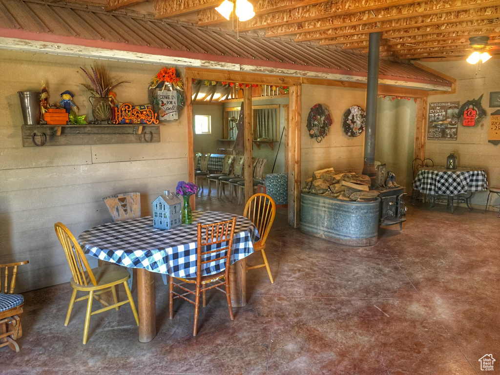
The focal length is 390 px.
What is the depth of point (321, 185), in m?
5.955
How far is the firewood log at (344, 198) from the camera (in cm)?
559.0
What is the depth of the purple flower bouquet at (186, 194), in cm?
361.3
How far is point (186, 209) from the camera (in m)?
3.623
